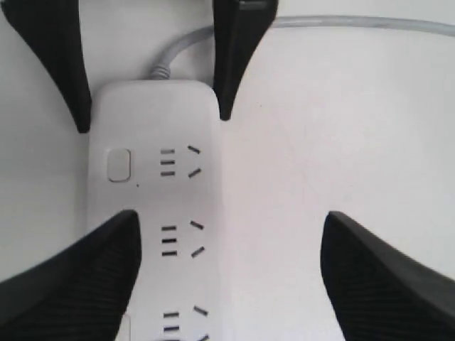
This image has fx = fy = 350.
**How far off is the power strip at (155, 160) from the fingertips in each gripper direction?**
Left 1.5 inches, then up 0.2 inches, then forward 3.0 inches.

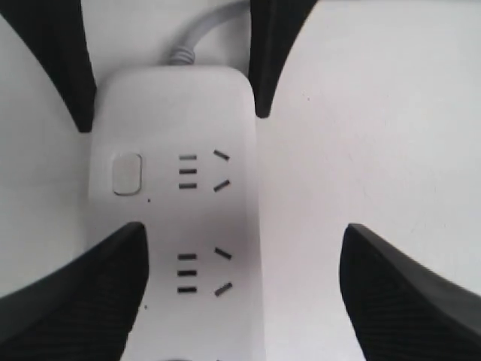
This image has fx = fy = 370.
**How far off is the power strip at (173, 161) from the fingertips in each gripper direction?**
Left 1.2 inches, then up 0.8 inches, then forward 1.9 inches.

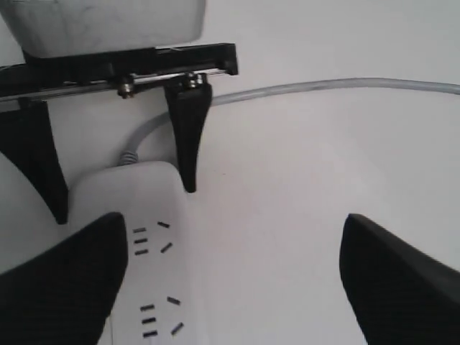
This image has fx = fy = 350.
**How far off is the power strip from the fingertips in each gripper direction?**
Left 1.7 inches, then down 2.9 inches, then forward 2.0 inches.

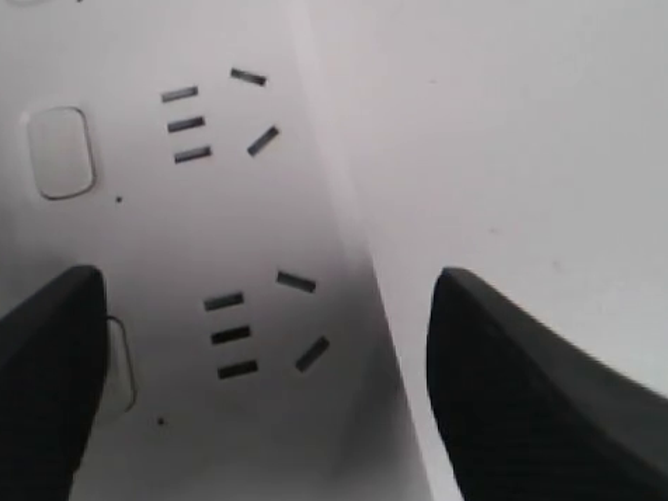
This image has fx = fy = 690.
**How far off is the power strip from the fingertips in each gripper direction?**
Left 0.9 inches, then up 1.1 inches, then forward 1.1 inches.

